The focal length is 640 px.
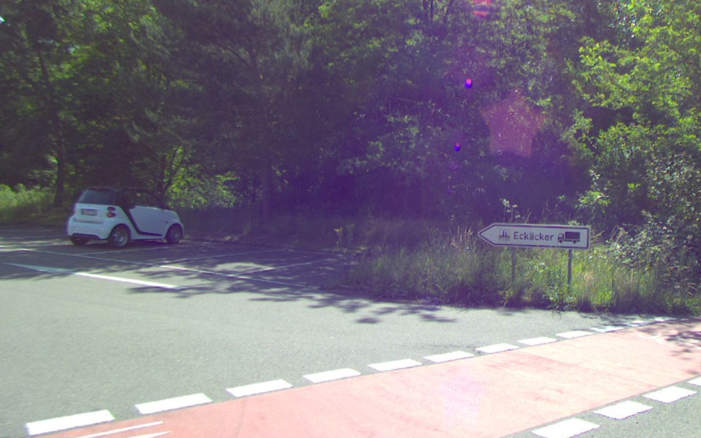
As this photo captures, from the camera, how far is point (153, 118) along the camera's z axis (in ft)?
70.7

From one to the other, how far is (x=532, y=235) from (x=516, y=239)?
0.28m

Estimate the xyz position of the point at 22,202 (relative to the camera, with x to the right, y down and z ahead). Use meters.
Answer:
(-13.59, -0.66, 29.03)

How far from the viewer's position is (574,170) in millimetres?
18623

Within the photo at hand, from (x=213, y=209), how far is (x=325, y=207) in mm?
4368

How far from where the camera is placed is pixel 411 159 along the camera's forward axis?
1945 centimetres

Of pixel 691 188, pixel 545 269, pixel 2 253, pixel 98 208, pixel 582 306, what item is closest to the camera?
pixel 582 306

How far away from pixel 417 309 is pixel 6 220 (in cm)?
1936

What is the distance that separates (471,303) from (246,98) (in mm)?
11608

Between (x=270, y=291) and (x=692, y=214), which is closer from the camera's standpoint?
(x=270, y=291)

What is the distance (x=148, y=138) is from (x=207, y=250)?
607 cm

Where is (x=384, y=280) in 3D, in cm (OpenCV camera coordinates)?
(63, 105, 1133)

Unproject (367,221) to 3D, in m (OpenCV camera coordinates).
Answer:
(0.59, 0.07, 20.03)

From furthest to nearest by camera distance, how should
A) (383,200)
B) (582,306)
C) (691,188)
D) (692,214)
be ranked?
1. (383,200)
2. (691,188)
3. (692,214)
4. (582,306)

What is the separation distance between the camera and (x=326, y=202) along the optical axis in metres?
26.0

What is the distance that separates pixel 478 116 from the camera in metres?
17.7

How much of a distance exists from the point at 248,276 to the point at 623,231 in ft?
25.7

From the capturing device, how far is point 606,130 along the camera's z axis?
18277 mm

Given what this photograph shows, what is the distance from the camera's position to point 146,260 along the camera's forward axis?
1464 cm

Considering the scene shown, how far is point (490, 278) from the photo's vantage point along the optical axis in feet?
34.6

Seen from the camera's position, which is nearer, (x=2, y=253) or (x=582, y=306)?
(x=582, y=306)

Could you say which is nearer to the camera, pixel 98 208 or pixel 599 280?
pixel 599 280

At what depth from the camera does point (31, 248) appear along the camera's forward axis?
1622cm
